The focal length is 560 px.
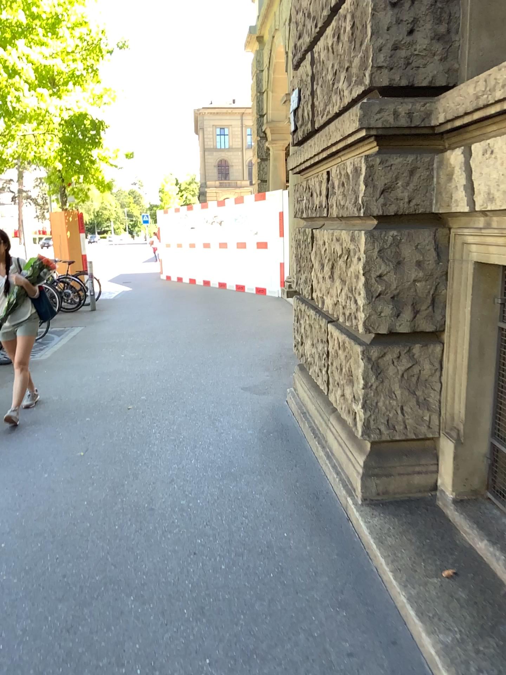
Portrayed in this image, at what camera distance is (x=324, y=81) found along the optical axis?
291 centimetres

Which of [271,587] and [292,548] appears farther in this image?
[292,548]

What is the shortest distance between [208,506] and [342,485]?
695 mm

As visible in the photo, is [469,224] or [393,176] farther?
[393,176]

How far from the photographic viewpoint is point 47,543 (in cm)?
261

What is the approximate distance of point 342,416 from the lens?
2.86m

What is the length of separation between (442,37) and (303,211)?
1.53m

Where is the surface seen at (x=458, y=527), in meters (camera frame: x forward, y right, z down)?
(2.31, 0.84, 0.79)

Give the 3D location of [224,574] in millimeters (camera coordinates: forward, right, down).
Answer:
(2291, -122, 975)

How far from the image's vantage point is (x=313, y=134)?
315cm

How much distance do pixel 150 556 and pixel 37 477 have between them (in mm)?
1214

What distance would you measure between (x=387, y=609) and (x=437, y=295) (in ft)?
4.20

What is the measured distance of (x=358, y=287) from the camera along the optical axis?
2.50 m

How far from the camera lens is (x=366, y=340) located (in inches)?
98.3

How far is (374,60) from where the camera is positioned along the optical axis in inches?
88.7

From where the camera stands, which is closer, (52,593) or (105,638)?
(105,638)

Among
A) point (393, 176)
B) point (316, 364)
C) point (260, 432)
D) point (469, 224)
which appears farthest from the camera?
point (260, 432)

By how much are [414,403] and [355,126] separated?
4.12ft

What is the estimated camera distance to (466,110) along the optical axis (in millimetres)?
2008

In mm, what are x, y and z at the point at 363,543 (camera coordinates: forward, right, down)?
(2373, 463, 876)

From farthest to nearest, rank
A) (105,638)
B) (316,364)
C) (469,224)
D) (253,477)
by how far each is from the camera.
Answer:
(316,364), (253,477), (469,224), (105,638)

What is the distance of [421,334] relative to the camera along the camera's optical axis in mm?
2525

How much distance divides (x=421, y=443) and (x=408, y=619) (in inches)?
37.0
